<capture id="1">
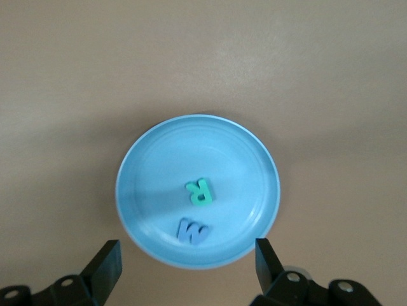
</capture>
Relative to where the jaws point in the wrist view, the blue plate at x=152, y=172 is 0.8 inches up.
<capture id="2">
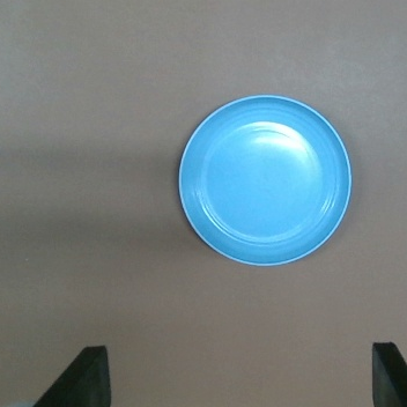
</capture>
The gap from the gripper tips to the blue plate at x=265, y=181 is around 14.8 inches.
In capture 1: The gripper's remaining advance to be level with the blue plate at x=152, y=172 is 5.8 inches.
